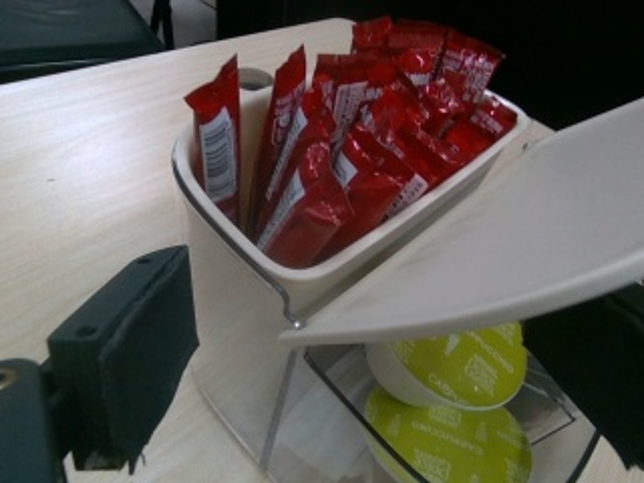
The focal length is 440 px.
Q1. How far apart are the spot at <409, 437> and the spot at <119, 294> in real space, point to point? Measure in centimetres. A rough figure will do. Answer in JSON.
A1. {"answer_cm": 11}

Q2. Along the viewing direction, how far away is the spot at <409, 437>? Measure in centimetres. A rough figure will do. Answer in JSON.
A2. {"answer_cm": 14}

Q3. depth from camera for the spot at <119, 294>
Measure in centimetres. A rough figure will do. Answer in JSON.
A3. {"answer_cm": 7}

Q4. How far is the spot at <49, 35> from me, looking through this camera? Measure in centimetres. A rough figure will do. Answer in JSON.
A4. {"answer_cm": 84}

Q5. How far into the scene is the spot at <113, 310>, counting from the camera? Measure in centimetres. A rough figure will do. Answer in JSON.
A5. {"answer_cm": 7}

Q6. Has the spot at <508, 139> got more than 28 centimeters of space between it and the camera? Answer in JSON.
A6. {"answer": false}

